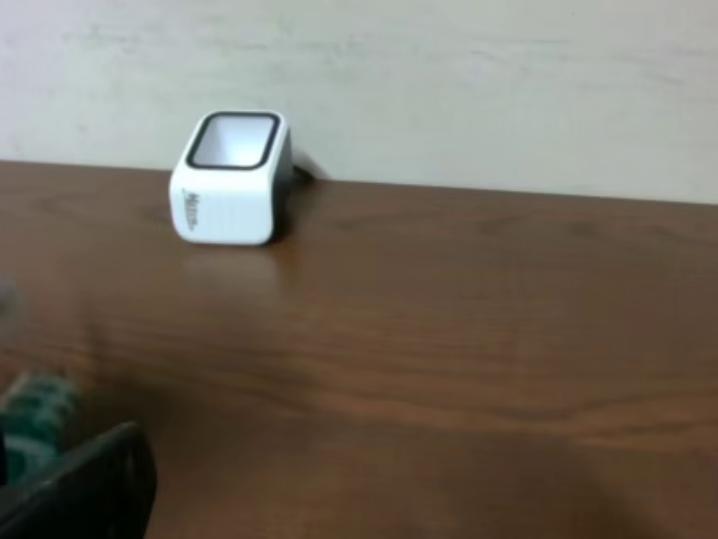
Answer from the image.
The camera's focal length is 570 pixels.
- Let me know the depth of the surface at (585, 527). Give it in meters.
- 0.259 meters.
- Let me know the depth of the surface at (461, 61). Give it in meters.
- 0.522 meters.
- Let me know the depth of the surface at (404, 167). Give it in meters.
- 0.589 meters.
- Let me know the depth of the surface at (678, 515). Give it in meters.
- 0.260 meters.
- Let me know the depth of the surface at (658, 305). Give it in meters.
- 0.407 meters.
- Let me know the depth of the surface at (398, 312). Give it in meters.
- 0.414 meters.
